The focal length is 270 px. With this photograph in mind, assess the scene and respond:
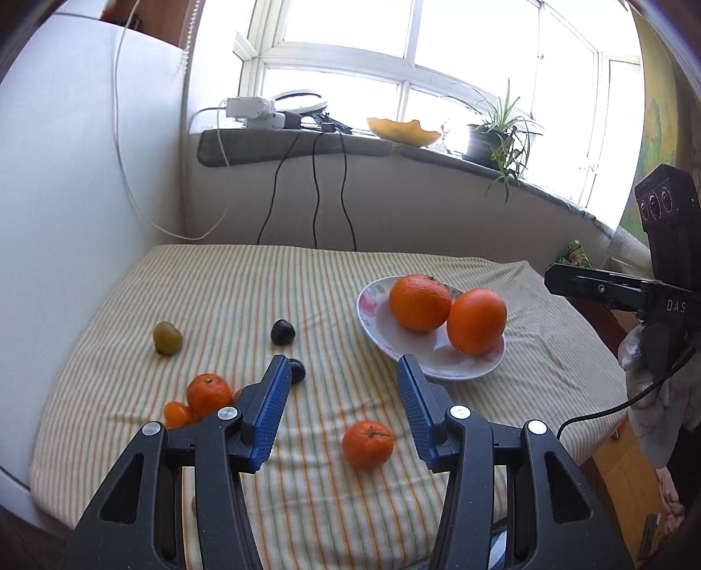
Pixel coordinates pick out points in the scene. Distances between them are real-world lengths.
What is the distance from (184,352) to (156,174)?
1.203 ft

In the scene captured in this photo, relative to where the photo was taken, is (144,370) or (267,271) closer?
(144,370)

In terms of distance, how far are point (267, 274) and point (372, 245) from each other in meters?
0.341

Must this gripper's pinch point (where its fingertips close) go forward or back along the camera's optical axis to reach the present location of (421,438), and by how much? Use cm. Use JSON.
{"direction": "back", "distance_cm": 5.5}

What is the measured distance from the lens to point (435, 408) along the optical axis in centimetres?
7.8

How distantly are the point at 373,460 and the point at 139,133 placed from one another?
528 mm

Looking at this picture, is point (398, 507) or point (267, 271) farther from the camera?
point (267, 271)

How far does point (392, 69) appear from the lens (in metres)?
0.956

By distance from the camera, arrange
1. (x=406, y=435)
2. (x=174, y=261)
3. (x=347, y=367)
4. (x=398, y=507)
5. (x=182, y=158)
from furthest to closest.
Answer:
(x=182, y=158)
(x=174, y=261)
(x=347, y=367)
(x=406, y=435)
(x=398, y=507)

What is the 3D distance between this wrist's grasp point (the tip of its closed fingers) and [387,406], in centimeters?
11.9

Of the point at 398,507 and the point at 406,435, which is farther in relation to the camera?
the point at 406,435

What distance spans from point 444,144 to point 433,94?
0.296m

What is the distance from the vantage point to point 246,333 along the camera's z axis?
277 mm

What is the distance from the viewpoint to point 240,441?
2.66 inches

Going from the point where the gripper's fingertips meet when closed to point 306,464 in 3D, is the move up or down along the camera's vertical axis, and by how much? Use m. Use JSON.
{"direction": "down", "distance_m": 0.093}

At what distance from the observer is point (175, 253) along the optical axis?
0.384m

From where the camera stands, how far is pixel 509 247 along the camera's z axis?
70.5 centimetres

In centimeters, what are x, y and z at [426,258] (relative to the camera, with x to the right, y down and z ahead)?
(15.4, -6.3, 49.3)

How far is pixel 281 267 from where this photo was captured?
38.8 centimetres

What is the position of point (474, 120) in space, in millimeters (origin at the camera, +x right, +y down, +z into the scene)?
(720, -948, 1151)

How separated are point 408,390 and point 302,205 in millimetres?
516

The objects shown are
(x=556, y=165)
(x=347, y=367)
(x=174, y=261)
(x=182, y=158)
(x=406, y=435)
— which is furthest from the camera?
(x=556, y=165)

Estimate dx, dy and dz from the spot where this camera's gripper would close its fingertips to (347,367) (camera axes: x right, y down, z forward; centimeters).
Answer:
(0.3, 3.9, 12.4)

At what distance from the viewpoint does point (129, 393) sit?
175 millimetres

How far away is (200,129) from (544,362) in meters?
0.779

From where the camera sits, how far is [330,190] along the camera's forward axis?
0.543 meters

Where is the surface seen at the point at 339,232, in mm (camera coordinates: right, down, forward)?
(-12, -136, 608)
